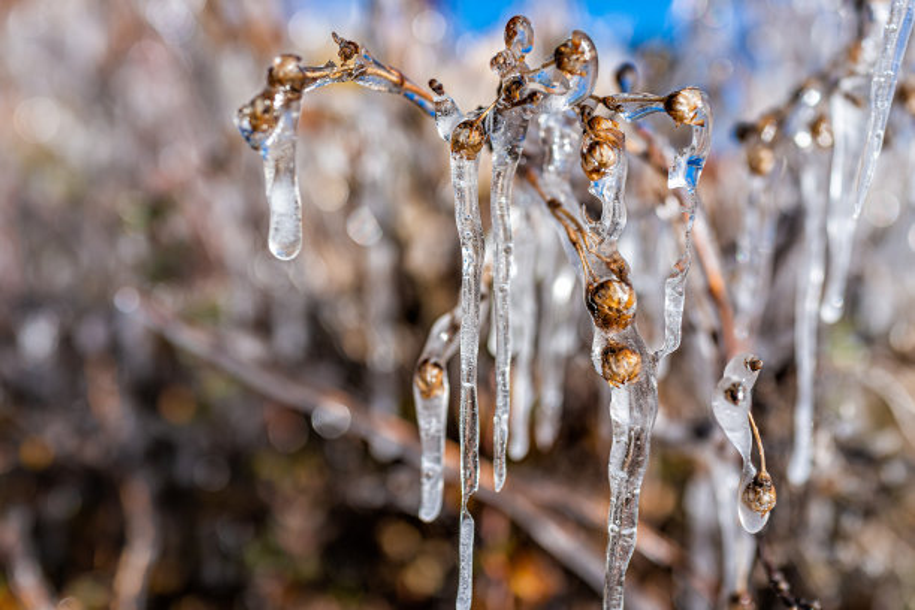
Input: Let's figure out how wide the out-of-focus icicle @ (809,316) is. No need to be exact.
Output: About 4mm.
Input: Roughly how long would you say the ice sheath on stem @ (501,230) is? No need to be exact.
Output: About 44mm.
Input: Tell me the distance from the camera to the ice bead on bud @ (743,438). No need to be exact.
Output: About 119mm.
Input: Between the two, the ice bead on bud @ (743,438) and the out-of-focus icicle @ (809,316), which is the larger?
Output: The out-of-focus icicle.
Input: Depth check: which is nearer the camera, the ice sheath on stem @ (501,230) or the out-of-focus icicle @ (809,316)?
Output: The ice sheath on stem.
